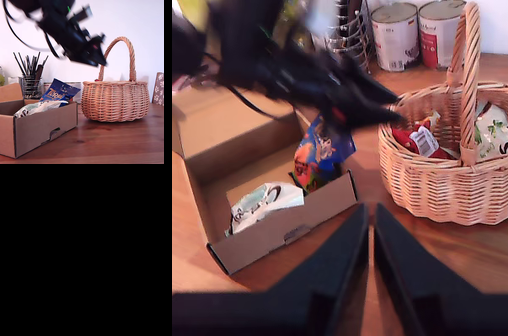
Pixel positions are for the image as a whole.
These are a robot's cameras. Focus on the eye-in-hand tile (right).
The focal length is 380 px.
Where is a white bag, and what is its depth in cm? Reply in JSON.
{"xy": [265, 205], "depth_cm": 47.9}
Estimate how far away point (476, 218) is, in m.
0.47
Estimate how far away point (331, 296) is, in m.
0.07
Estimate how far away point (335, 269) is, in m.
0.09
